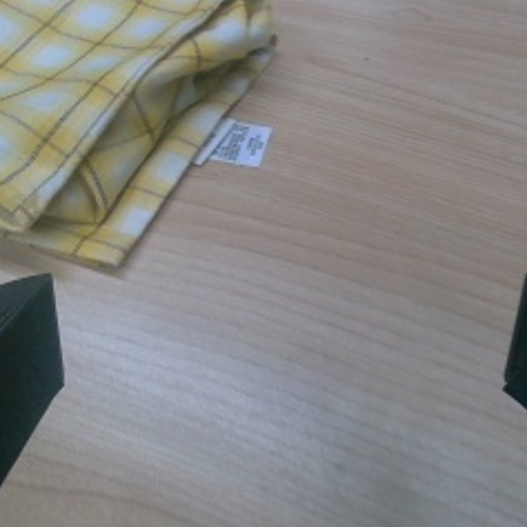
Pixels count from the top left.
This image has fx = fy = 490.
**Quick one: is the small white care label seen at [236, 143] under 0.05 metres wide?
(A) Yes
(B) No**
(A) Yes

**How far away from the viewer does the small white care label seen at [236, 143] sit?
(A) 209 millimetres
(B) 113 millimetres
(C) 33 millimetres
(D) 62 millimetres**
(A) 209 millimetres

